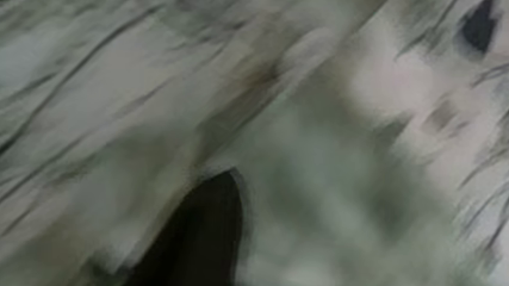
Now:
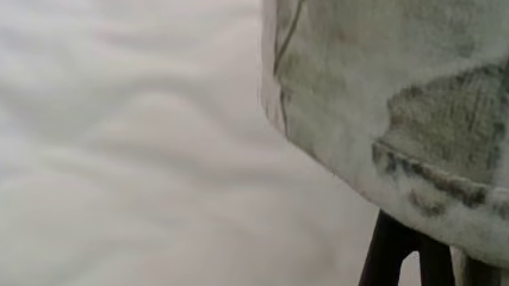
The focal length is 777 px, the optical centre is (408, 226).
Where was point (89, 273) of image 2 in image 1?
out of view
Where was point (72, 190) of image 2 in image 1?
out of view
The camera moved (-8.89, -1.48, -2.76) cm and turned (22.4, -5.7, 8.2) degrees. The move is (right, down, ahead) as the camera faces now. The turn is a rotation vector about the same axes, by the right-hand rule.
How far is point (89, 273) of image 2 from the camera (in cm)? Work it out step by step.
Same point in image 1: out of view, so can't triangulate
Depth by eye: about 30.1 cm
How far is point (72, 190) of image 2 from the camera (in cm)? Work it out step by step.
Same point in image 1: out of view, so can't triangulate
Depth by eye: about 31.9 cm
